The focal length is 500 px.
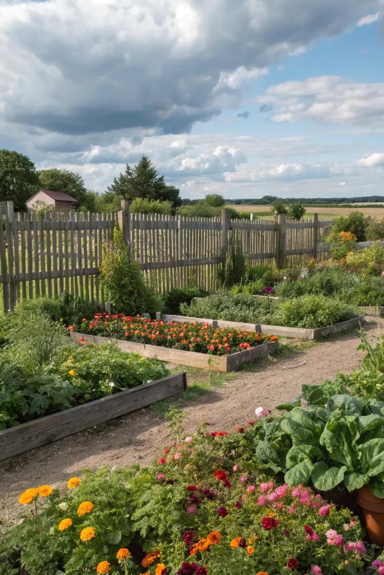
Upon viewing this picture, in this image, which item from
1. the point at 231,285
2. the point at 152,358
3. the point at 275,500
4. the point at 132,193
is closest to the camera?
the point at 275,500

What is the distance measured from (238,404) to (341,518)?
9.22ft

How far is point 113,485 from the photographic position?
276 cm

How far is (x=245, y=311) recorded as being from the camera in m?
9.02

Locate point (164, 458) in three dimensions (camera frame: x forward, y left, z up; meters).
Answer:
(3.08, 0.17, -1.06)

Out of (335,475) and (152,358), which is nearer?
(335,475)

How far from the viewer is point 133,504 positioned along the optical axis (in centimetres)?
266

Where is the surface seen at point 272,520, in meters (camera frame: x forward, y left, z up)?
(2.19, -0.36, -1.04)

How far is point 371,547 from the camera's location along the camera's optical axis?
104 inches

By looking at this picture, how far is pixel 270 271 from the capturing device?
12665 mm

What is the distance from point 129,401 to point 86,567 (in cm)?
275

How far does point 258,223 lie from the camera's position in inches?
532

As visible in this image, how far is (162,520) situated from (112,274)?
681 centimetres

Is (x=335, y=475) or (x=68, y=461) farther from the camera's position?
(x=68, y=461)

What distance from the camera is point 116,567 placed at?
2.44 m

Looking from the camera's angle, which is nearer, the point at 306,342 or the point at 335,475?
the point at 335,475

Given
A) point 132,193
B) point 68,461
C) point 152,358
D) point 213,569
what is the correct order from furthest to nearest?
point 132,193 > point 152,358 > point 68,461 > point 213,569

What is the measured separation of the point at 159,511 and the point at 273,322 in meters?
6.53

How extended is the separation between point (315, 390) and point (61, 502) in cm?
186

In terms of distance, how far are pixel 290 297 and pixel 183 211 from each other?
30.4m

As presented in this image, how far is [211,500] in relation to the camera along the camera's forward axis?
265 cm

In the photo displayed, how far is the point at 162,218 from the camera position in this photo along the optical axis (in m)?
10.7

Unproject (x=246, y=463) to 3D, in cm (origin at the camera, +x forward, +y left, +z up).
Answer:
(313, -34, -112)
